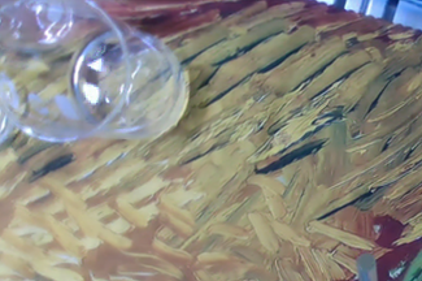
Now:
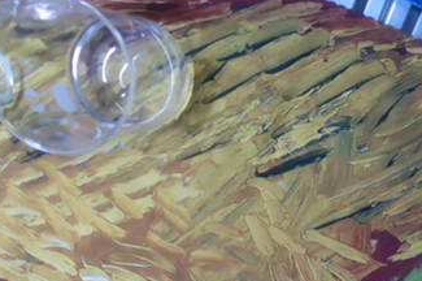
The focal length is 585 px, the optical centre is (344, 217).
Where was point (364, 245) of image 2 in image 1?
[367, 231]
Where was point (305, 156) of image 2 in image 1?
[302, 149]
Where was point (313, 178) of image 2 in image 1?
[312, 170]
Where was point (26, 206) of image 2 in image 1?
[34, 225]
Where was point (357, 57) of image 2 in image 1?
[343, 49]
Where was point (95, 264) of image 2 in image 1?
[103, 277]
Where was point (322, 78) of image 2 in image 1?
[312, 72]
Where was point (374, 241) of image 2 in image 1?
[377, 226]
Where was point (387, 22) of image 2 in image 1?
[368, 13]
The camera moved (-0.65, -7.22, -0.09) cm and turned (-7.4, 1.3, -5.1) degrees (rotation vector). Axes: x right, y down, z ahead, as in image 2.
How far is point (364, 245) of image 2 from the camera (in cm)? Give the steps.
In image 1: (367, 231)
Lens distortion: small
Without the rotation = (367, 231) rotated by (7.4, -1.3, 5.1) degrees = (356, 157)
Shift in y = 157 - 245 = -88 px
Pixels from centre = 157 - 217 = -60 px
Depth = (focal length * move down - pixels from centre * move ahead) / shift = (585 * (-7.22) - (-60) * (-0.09)) / (-88) = (-4223.7 - 5.4) / (-88) = -4229.1 / (-88) = 48.1 cm
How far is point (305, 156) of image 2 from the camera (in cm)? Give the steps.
In image 1: (302, 149)
Lens distortion: small
Without the rotation = (302, 149) rotated by (7.4, -1.3, 5.1) degrees = (297, 67)
Shift in y = 67 - 156 = -89 px
Pixels from centre = 67 - 217 = -150 px
Depth = (focal length * move down - pixels from centre * move ahead) / shift = (585 * (-7.22) - (-150) * (-0.09)) / (-89) = (-4223.7 - 13.5) / (-89) = -4237.2 / (-89) = 47.6 cm
